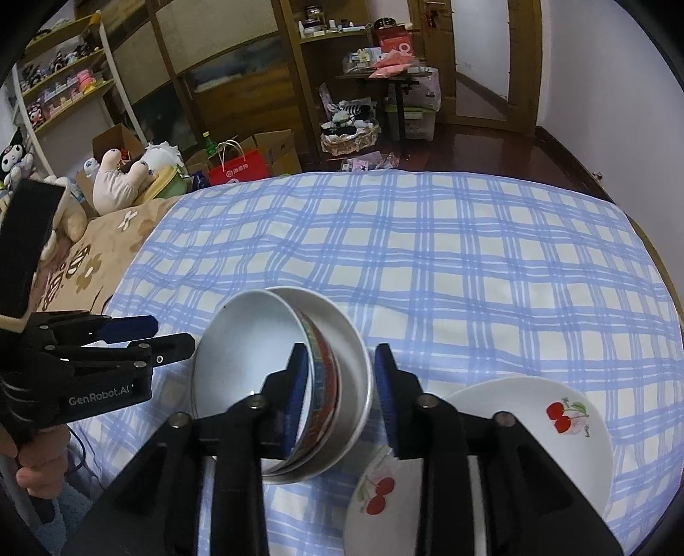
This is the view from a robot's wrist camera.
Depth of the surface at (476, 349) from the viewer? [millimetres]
176 millimetres
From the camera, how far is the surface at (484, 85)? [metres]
1.253 metres
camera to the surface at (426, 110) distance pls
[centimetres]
114.1 centimetres
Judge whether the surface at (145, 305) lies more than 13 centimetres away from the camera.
yes
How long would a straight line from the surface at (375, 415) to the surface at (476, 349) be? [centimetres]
9.0 centimetres
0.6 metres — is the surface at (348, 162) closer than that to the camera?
no
